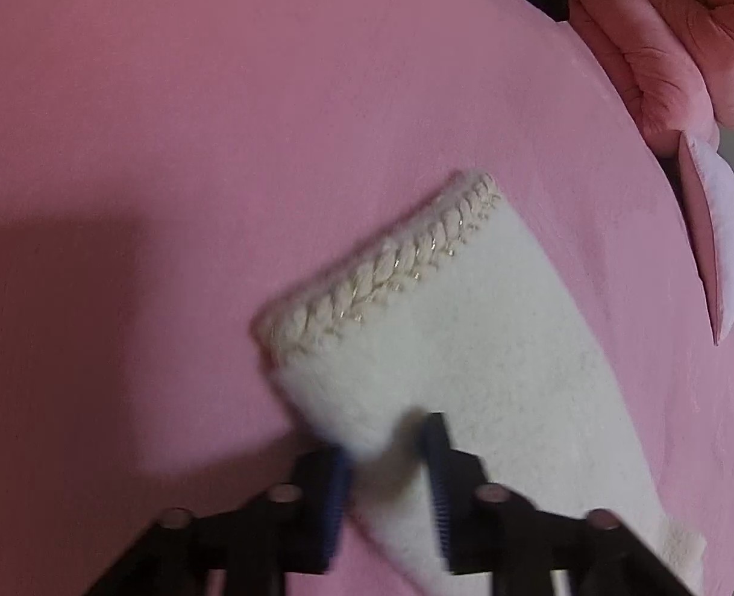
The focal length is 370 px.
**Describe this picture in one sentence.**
A dark two-fingered gripper is held over a soft, whitish fabric item with a braided edge, lying on a pink surface, with part of a person's hand in the top right corner.

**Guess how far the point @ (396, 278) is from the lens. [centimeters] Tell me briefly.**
About 12 centimetres from the camera.

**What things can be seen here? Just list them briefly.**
Gripper, whitish fabric item, pink surface, part of a hand

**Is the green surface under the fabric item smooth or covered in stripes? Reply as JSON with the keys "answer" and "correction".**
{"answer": "It looks plain, without stripes", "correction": "The surface is pink, not green"}

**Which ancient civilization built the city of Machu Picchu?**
The Inca

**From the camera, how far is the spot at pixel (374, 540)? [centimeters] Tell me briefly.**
Looks like 10 centimetres.

